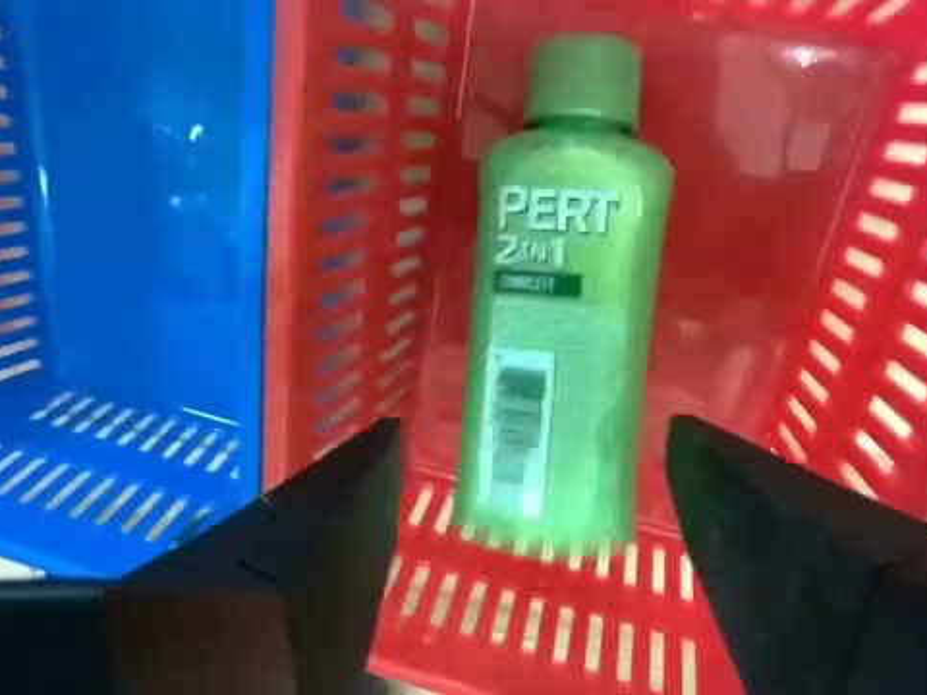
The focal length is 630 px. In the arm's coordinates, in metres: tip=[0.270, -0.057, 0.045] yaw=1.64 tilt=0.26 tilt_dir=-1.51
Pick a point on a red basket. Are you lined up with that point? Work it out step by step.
Red basket: pixel (879, 290)
Where the gripper would land: (564, 412)
Error right in the image ≈ 0.057 m
Error up in the image ≈ 0.023 m
Image right, in the arm's axes = (cos(yaw), sin(yaw)) = (cos(1.64), sin(1.64)) = (-0.069, 0.998)
Image up, in the arm's axes = (-sin(yaw), cos(yaw)) = (-0.998, -0.069)
Move = error right × image right + error up × image up = 0.057 × (-0.069, 0.998) + 0.023 × (-0.998, -0.069) = (-0.027, 0.055) m
Target = tip + move = (0.270, -0.057) + (-0.027, 0.055) = (0.243, -0.002) m
Distance to move = √((-0.027)² + 0.055²) = 0.061 m
Lined up (within 0.02 m)? 0.061 ≥ 0.02, so no
